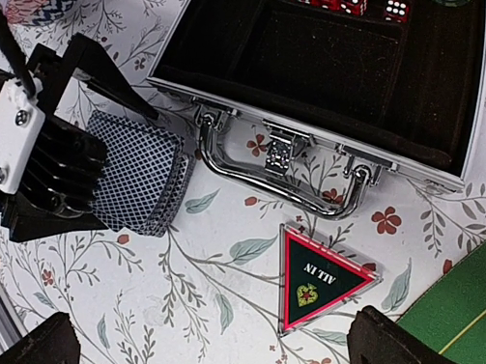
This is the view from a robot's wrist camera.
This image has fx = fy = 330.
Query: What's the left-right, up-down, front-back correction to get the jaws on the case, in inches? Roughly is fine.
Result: 4 inches right, 2 inches up and 4 inches forward from the fingertips.
